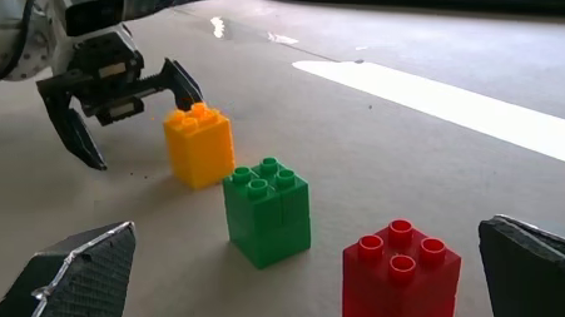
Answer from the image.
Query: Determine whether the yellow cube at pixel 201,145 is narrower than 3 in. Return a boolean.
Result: true
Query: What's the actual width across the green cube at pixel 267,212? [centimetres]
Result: approximately 4.1 cm
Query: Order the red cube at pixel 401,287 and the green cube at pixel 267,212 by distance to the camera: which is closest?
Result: the red cube
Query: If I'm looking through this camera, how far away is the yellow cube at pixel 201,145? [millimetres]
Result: approximately 291 mm
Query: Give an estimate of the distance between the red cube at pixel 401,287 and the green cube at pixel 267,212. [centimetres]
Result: approximately 7.6 cm
